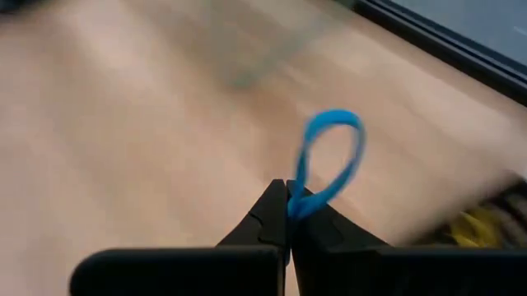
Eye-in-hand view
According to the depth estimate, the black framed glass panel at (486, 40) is 0.400 metres from the camera.
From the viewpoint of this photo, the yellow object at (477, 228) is 0.237 metres away.
